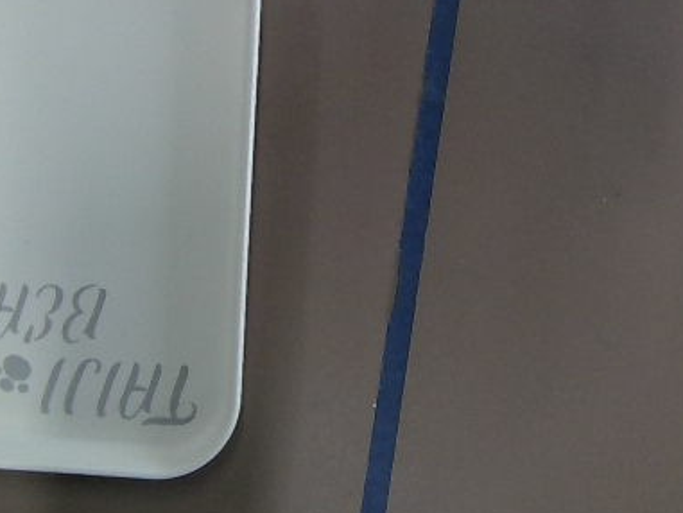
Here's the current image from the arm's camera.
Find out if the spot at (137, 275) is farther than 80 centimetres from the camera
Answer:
no
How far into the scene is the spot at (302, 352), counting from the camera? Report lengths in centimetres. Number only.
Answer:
34
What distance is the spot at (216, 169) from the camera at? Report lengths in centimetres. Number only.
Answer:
34
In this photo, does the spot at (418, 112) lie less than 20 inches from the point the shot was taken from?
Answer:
yes
